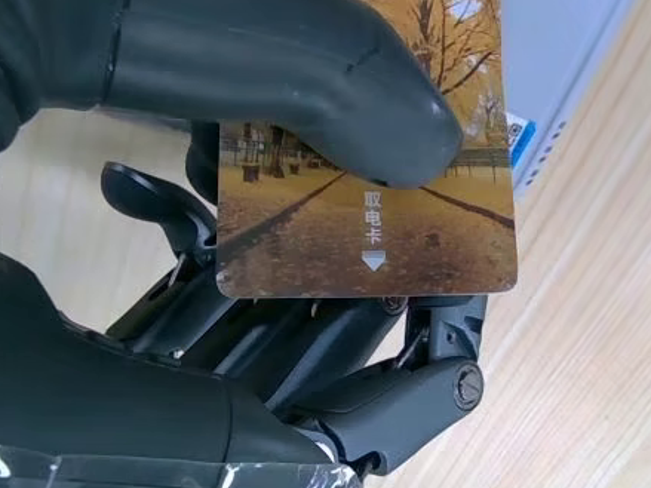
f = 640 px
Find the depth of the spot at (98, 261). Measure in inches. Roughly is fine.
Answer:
Around 7 in.
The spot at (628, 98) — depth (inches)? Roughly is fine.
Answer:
That's 7 in.
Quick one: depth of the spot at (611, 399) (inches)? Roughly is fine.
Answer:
Looks like 11 in.
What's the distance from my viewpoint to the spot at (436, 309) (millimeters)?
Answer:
The depth is 130 mm.
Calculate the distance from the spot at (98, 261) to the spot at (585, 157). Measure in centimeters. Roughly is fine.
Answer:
The distance is about 15 cm.
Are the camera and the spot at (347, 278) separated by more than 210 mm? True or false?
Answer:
false
